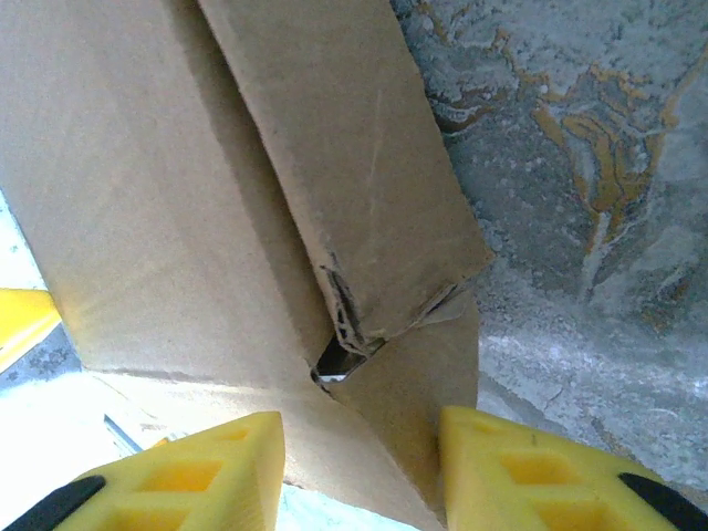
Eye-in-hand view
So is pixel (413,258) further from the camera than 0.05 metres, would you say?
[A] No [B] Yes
[B] Yes

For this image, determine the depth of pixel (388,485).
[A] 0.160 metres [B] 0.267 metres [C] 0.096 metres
[C] 0.096 metres

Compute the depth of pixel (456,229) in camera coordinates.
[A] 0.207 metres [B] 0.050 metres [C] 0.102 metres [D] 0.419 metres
[C] 0.102 metres

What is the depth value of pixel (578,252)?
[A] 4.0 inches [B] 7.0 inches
[A] 4.0 inches

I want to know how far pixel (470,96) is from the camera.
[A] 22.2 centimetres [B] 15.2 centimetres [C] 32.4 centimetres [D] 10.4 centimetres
[D] 10.4 centimetres

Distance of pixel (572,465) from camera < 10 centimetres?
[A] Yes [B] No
[A] Yes

